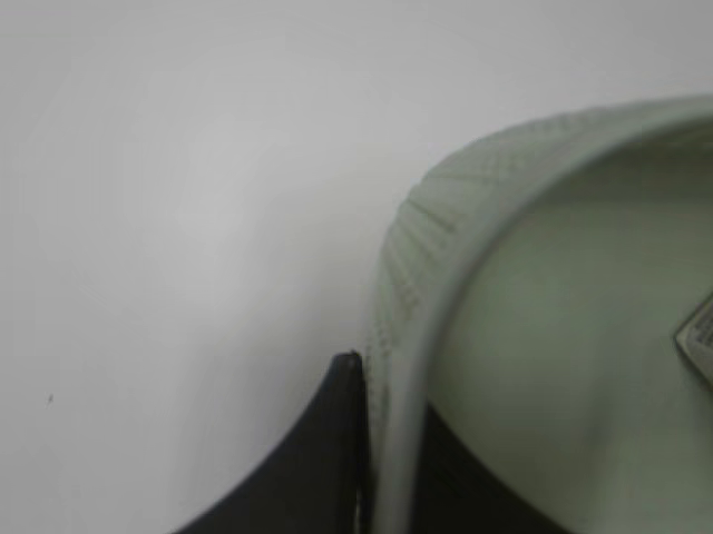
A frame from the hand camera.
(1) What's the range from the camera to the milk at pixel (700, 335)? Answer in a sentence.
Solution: Relative to the camera, the milk at pixel (700, 335) sits at a depth of 7.5 in.
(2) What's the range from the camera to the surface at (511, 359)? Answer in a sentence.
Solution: Relative to the camera, the surface at (511, 359) sits at a depth of 7.3 in.
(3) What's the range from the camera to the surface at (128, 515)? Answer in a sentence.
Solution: Relative to the camera, the surface at (128, 515) sits at a depth of 9.3 in.
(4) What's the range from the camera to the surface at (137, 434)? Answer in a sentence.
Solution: Relative to the camera, the surface at (137, 434) sits at a depth of 9.3 in.
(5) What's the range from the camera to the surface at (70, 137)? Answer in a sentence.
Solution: Relative to the camera, the surface at (70, 137) sits at a depth of 9.4 in.
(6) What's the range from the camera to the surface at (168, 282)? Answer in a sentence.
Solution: Relative to the camera, the surface at (168, 282) sits at a depth of 9.5 in.
